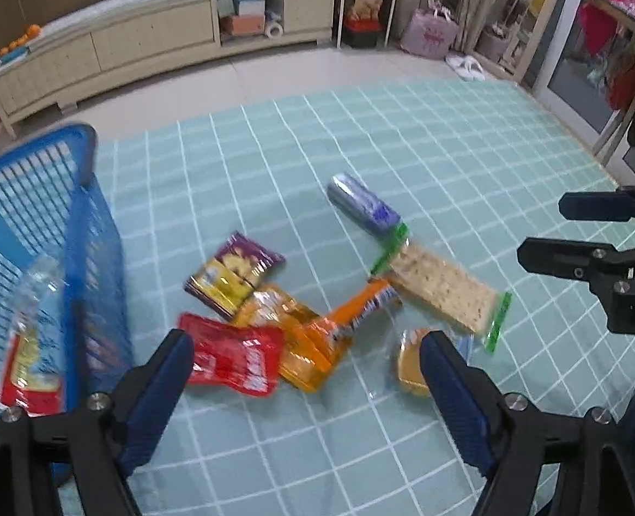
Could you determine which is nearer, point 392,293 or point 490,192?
point 392,293

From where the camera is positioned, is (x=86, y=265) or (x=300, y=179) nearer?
(x=86, y=265)

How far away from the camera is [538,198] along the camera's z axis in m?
0.371

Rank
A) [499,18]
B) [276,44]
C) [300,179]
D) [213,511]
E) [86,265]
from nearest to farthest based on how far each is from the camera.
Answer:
[86,265]
[213,511]
[300,179]
[276,44]
[499,18]

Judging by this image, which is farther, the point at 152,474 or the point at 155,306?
the point at 155,306

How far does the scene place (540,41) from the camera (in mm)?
1199

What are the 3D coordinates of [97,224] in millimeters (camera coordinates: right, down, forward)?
(-166, -24, 213)

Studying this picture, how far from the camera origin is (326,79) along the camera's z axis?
1282mm

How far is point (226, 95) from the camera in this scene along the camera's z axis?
1173 mm

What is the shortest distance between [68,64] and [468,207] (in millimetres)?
1549

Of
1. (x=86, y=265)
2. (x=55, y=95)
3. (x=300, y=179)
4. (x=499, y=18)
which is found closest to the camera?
(x=86, y=265)

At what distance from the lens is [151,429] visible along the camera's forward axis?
0.072m

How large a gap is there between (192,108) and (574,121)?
74.34 inches

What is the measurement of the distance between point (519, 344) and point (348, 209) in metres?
0.216

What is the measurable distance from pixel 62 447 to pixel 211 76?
150.8 cm

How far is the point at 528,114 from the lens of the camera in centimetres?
49.0

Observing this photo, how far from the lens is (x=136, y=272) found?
281mm

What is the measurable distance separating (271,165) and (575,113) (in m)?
1.826

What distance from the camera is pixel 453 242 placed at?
1.061ft

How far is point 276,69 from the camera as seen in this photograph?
4.261 ft

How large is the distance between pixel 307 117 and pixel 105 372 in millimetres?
380

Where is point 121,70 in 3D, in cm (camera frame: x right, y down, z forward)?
(-85.0, -81.2, 110.3)

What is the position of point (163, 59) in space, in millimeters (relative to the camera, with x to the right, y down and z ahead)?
(-675, -871, 1168)
